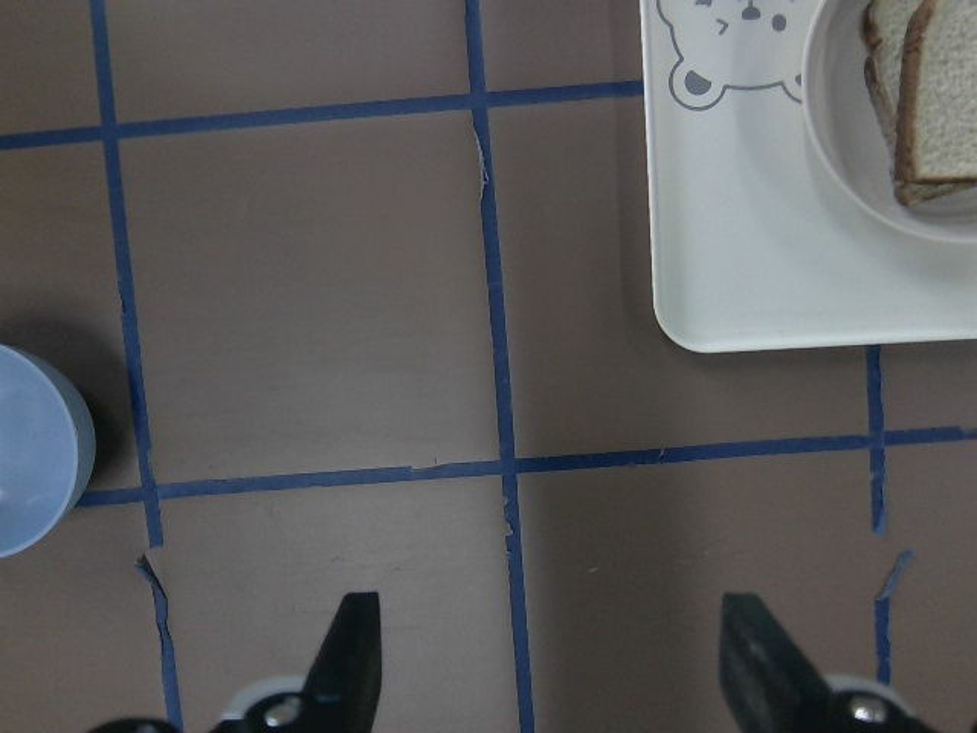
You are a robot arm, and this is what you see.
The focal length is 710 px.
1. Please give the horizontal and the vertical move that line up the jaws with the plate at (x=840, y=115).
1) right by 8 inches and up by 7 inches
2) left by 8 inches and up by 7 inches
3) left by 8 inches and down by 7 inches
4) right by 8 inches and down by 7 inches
1
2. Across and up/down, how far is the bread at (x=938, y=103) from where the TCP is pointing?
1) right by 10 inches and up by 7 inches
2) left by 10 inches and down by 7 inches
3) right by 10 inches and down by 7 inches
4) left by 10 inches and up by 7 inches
1
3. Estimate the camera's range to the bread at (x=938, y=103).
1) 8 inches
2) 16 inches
2
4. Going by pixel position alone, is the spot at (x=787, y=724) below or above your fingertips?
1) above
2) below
2
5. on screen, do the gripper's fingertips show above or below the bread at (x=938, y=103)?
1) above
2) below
2
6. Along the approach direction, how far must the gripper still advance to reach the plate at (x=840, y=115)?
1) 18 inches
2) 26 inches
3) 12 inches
3
